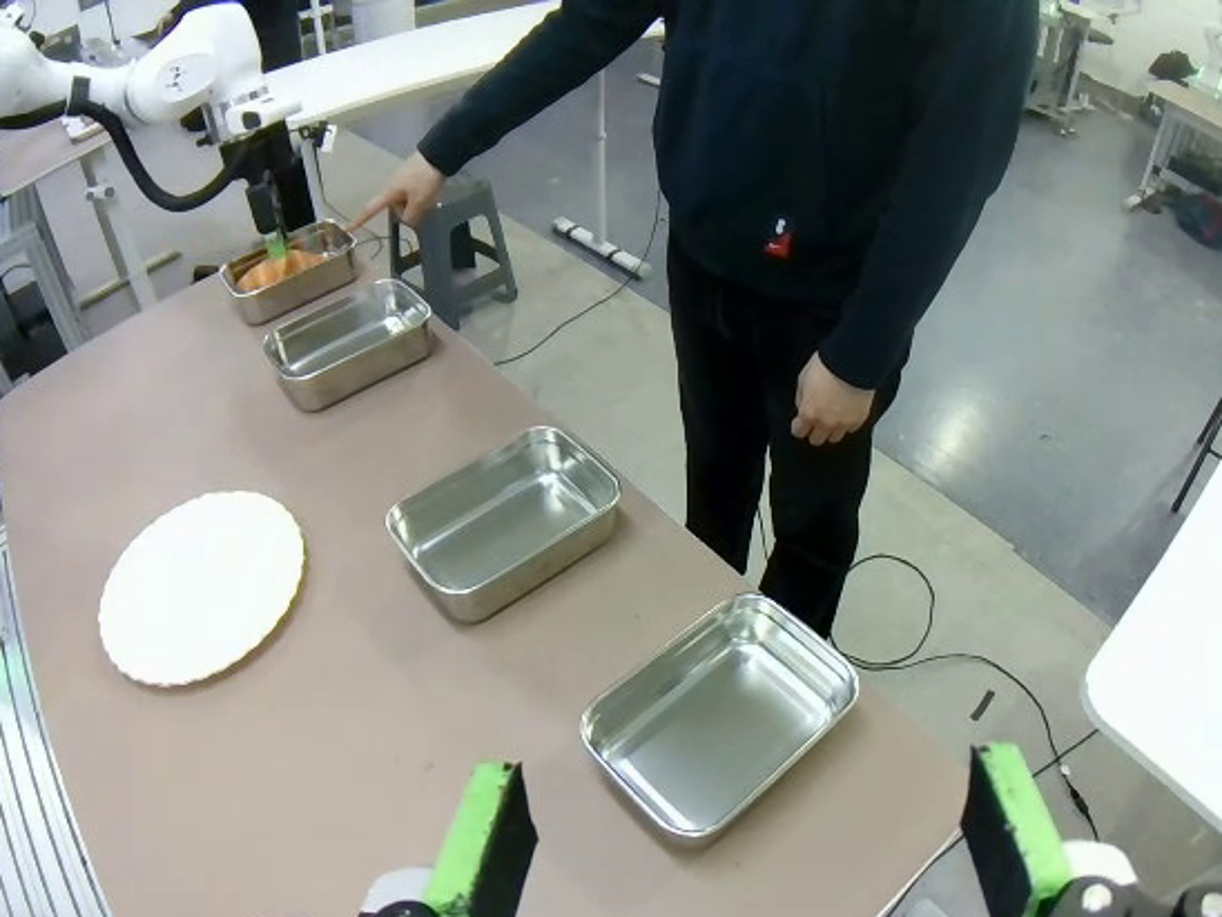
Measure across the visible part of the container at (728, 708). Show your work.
Actual size ≈ 18.3 cm
Edge pixels: (629, 795), (806, 628)
Apparent size = √((806 - 629)² + (795 - 628)²) = 243 px
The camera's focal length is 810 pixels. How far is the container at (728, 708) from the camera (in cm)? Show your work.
Distance from the camera = focal length · actual size / apparent size = 810 · 18.3 / 243 = 61.0 cm
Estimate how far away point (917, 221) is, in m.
0.729
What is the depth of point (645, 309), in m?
2.519
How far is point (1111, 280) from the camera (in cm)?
284.7
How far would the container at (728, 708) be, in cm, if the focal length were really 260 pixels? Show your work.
Distance from the camera = focal length · actual size / apparent size = 260 · 18.3 / 243 = 19.6 cm
